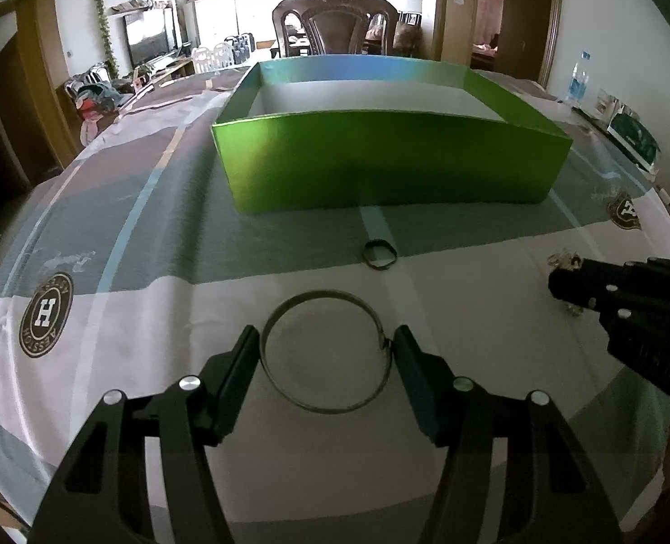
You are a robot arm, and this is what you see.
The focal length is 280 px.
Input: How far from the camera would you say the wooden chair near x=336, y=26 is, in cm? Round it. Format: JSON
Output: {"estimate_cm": 71}
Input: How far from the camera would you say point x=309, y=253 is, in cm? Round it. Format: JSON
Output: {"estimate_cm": 17}
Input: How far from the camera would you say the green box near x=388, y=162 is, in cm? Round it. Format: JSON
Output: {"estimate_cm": 17}
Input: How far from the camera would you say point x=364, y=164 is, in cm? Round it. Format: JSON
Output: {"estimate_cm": 17}
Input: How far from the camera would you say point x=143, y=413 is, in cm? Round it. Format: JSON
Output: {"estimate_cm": 6}
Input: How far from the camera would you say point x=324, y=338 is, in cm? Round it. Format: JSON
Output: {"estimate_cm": 14}
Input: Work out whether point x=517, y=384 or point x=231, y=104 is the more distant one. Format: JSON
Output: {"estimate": "point x=231, y=104"}
